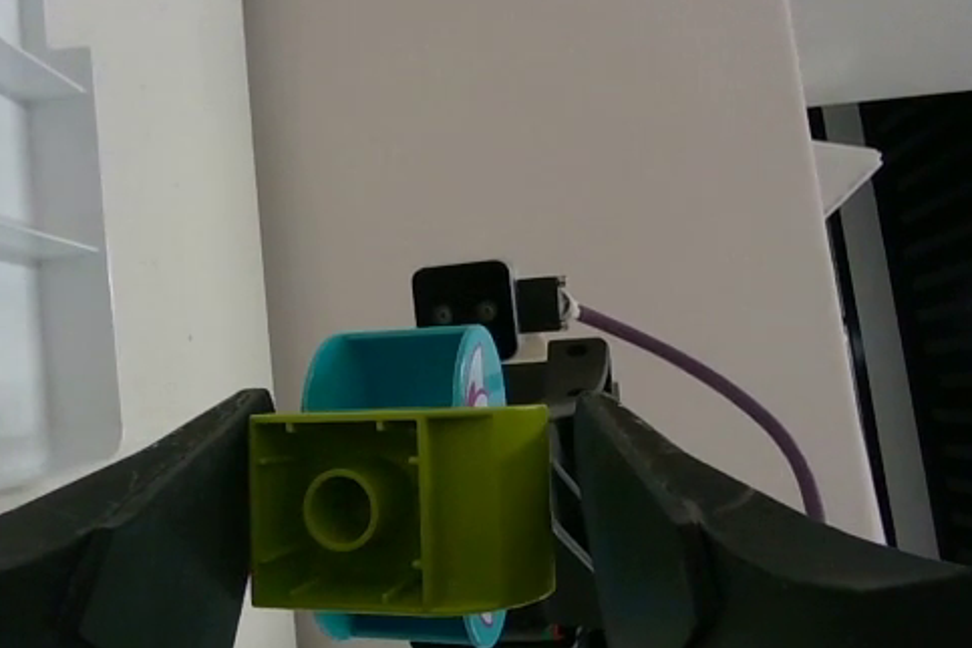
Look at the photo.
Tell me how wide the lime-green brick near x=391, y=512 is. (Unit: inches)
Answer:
1.2 inches
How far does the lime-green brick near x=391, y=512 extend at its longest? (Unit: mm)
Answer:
49 millimeters
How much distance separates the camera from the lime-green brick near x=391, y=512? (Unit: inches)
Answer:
5.0 inches
